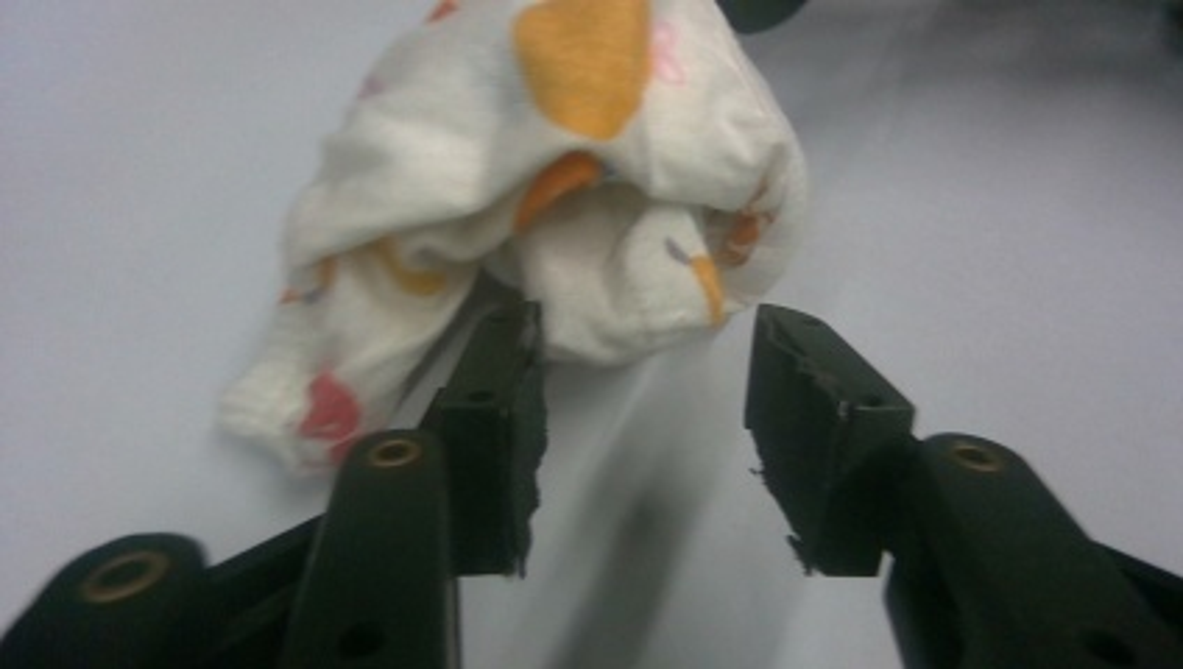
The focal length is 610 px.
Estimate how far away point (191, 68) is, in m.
0.188
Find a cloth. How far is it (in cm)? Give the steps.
Position in the image: (564, 151)
Edges: (289, 267), (772, 99)
Size in the image = √((772 - 289)² + (267 - 99)²) = 511 px
Actual size ≈ 8.0 cm
Depth = focal length × actual size / size in the image = 610 × 8.0 / 511 = 9.5 cm
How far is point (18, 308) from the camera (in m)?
0.141
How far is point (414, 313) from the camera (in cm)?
10.0
